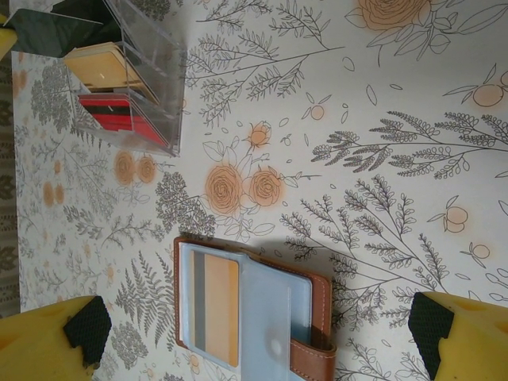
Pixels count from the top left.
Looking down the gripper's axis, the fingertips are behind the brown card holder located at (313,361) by 5.0 centimetres.
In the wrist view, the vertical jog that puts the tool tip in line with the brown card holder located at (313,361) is 9.4 centimetres down.
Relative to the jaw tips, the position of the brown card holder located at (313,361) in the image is lower.
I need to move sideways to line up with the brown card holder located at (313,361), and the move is 3.2 centimetres right.
